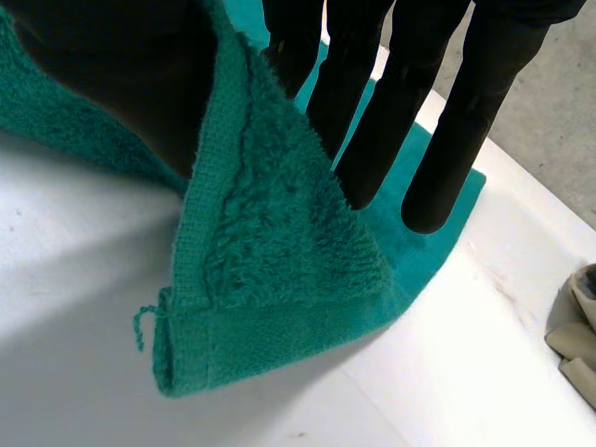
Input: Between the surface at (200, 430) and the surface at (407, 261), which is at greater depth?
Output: the surface at (407, 261)
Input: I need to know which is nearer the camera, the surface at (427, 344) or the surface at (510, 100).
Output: the surface at (427, 344)
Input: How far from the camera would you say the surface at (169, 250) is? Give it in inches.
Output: 5.8 inches
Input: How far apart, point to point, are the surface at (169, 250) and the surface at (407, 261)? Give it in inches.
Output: 5.2 inches
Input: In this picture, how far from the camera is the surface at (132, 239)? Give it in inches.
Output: 5.6 inches
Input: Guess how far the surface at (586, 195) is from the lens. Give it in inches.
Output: 21.5 inches
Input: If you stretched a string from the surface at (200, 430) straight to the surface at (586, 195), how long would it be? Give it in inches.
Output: 24.5 inches
